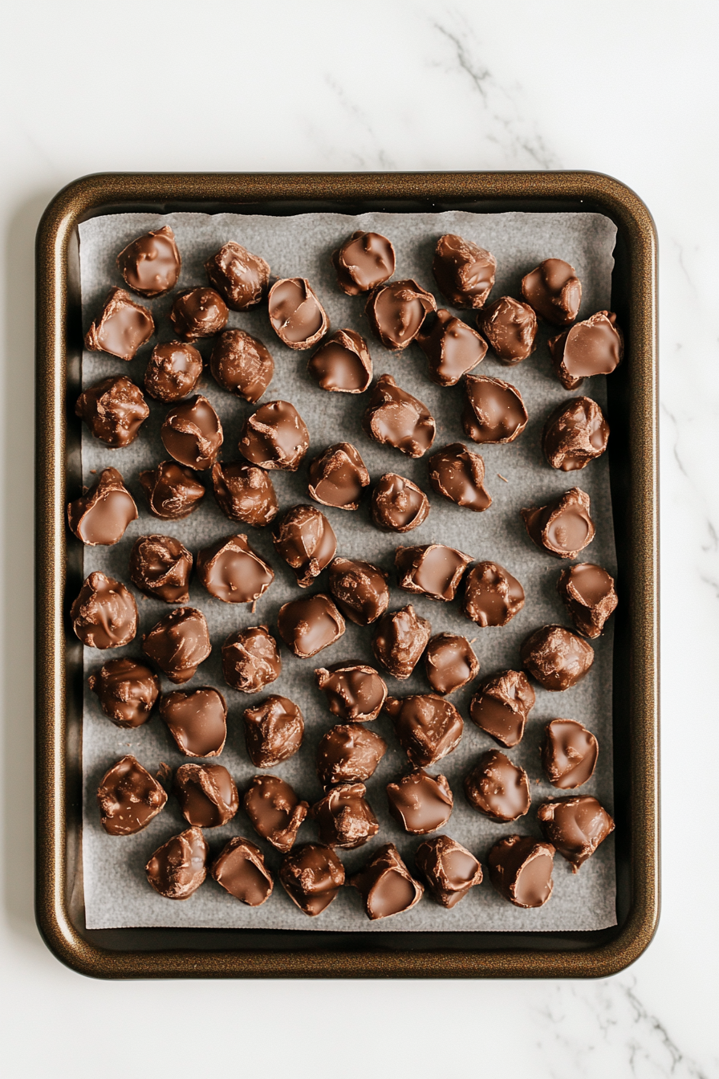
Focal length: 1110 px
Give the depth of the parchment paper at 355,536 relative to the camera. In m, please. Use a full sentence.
The estimated depth of the parchment paper at 355,536 from the camera is 0.495 m.
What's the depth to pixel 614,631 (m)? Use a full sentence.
From the lens, pixel 614,631 is about 0.495 m away.
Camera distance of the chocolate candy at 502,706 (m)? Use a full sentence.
The camera depth at the chocolate candy at 502,706 is 0.484 m.
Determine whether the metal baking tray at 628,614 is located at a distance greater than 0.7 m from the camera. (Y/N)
N
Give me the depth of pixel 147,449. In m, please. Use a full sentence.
As far as I can tell, pixel 147,449 is 0.495 m from the camera.
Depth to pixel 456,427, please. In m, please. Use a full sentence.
The z-distance from the camera to pixel 456,427 is 0.495 m.
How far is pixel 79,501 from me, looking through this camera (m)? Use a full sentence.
From the viewpoint of this photo, pixel 79,501 is 0.485 m away.
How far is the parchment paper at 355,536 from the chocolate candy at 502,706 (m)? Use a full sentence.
The estimated distance from the chocolate candy at 502,706 to the parchment paper at 355,536 is 0.099 m.
